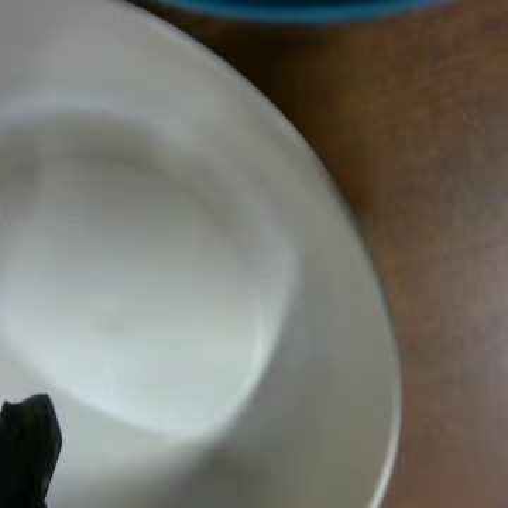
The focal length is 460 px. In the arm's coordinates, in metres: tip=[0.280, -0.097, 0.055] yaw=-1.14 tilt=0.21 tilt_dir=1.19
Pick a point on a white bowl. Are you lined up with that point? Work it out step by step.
White bowl: pixel (99, 253)
Spot straight below the gripper: (306, 299)
Offset right in the image: about -0.078 m
Offset up in the image: about 0.013 m
Image right, in the arm's axes = (cos(yaw), sin(yaw)) = (cos(-1.14), sin(-1.14)) = (0.418, -0.909)
Image up, in the arm's axes = (-sin(yaw), cos(yaw)) = (0.909, 0.418)
Move = offset right * image right + offset up * image up = -0.078 * (0.418, -0.909) + 0.013 * (0.909, 0.418) = (-0.021, 0.076) m
New position = tip + move = (0.280, -0.097) + (-0.021, 0.076) = (0.259, -0.021) m
Distance to move = sqrt((-0.021)^2 + 0.076^2) = 0.079 m
Lined up (within 0.02 m)? 0.079 >= 0.02, so no
